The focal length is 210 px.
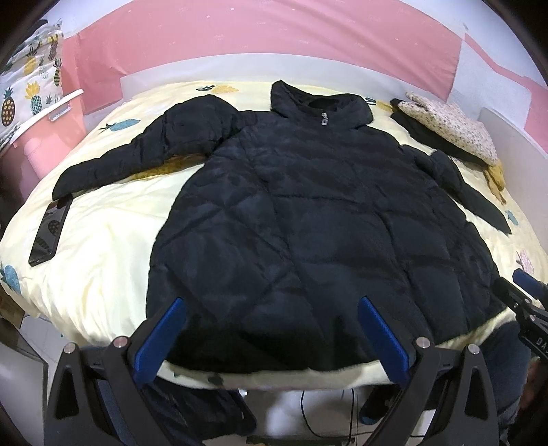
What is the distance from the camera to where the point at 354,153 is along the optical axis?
0.359 m

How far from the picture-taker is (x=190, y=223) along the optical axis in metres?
0.192

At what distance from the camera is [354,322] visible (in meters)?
0.146

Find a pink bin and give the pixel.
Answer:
[45, 137]

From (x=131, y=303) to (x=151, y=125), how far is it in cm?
34.1

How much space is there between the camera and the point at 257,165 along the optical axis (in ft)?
0.920

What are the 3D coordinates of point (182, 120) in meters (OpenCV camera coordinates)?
(-0.158, -0.206, 0.314)

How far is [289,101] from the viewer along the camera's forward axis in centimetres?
47.2

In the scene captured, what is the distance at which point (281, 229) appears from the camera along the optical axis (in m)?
0.211

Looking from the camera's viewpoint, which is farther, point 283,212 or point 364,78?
point 364,78

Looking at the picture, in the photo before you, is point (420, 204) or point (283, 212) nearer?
point (283, 212)

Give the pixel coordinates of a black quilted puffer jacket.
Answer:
(308, 219)

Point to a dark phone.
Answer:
[50, 231]

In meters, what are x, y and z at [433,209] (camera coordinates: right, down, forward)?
(0.273, -0.043, 0.275)

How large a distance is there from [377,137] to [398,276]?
40.3 centimetres

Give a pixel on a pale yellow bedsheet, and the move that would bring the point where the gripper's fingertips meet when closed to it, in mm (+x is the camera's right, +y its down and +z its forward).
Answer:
(103, 260), offset (-200, -4, 61)

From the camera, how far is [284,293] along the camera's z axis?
0.537 feet

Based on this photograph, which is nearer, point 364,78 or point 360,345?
point 360,345

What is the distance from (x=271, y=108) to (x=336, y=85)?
530 millimetres

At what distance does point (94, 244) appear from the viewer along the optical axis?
20.4cm

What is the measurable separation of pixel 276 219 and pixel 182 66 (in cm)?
96.5
